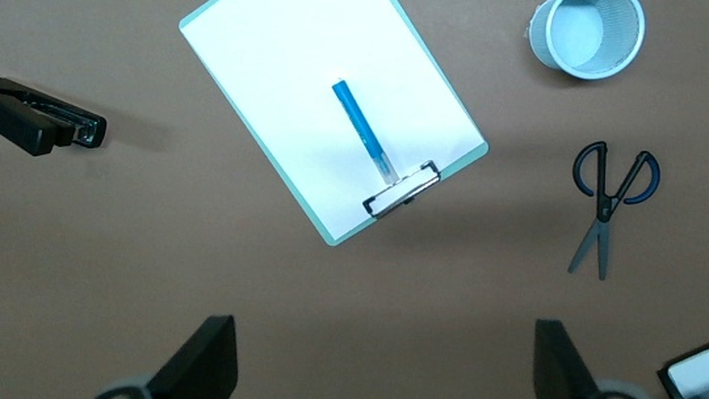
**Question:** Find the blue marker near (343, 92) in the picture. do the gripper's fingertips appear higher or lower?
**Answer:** lower

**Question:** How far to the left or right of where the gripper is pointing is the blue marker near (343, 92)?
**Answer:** left by 7.3 cm

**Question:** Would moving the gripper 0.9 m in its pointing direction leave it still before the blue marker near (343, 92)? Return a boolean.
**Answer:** false

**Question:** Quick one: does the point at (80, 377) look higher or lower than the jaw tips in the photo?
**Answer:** lower

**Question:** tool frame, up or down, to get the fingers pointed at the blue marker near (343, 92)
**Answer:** up

